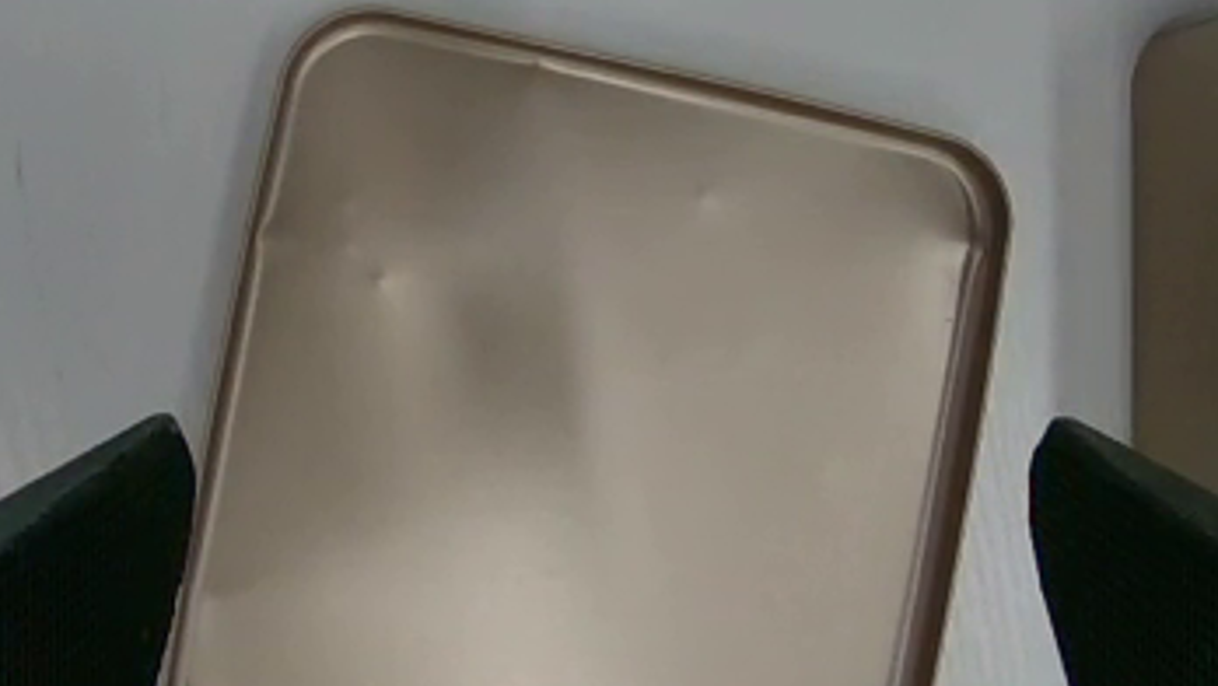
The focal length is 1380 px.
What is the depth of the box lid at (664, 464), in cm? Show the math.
Real size: about 19.0 cm
Edges: (221, 385), (962, 518)
Size in the image = sqrt((962 - 221)^2 + (518 - 385)^2) = 753 px
Distance = focal length * real size / size in the image = 1380 * 19.0 / 753 = 34.8 cm
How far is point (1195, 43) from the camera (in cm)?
34.9
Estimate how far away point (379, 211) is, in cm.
33.0
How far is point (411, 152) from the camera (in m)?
0.331
